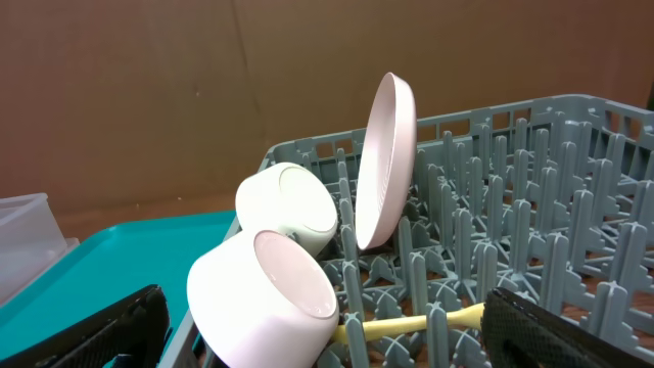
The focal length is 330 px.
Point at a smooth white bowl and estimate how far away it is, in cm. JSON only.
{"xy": [260, 290], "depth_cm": 20.5}
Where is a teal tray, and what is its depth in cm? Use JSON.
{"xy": [141, 254], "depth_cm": 50.5}
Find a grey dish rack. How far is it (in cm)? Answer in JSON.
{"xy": [527, 220], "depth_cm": 29.5}
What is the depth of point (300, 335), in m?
0.21
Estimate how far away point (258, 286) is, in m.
0.21
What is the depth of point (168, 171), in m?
0.66
